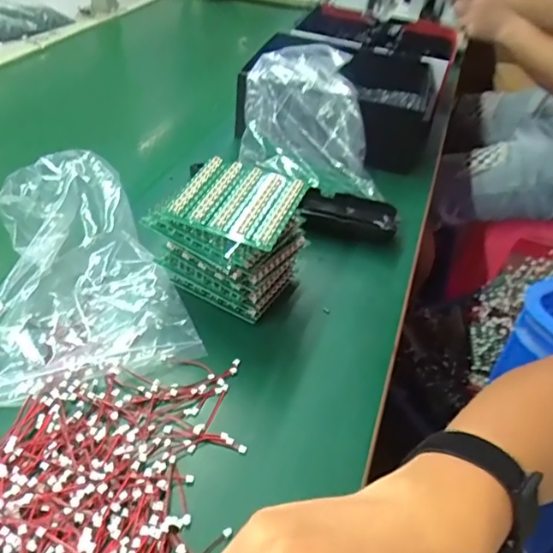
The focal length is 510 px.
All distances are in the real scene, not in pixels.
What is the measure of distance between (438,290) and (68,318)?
3.533 feet

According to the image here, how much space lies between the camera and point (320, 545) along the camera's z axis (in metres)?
0.19

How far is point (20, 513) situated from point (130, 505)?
0.06 meters

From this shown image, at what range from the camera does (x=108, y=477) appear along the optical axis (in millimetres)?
313

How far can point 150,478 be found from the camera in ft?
1.04

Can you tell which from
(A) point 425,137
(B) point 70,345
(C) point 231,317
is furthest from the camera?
(A) point 425,137

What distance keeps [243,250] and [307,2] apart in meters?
1.11

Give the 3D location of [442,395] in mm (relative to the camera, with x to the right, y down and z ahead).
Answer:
(276, 198, 845)

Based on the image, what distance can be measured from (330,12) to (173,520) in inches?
36.39

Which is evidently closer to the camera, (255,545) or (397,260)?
(255,545)

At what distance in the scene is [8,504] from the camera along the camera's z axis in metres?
0.29

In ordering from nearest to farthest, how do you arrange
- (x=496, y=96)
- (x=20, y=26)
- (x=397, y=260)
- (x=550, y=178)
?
(x=397, y=260)
(x=20, y=26)
(x=550, y=178)
(x=496, y=96)

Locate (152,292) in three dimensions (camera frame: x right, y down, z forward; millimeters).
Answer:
(-108, 14, 444)

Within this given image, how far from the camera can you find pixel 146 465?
12.82 inches

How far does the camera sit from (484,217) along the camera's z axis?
3.642 feet

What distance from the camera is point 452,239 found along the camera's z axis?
3.893 feet

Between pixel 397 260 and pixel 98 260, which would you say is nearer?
pixel 98 260

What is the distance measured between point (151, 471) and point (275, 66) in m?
0.49

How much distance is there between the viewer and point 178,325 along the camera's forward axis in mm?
417

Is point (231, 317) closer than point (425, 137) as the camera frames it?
Yes

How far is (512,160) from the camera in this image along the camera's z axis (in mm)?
1060

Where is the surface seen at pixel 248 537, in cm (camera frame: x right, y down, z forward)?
(-1.1, 10.1, 19.6)

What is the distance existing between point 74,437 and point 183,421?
0.07 metres
